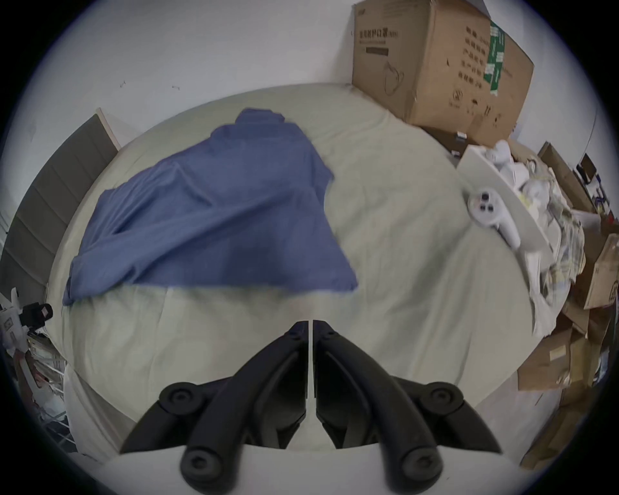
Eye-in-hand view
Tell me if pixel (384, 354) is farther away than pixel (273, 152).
No
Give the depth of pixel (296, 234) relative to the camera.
8.1 inches
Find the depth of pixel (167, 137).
17.5 inches
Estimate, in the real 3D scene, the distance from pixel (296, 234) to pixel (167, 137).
26.2 inches
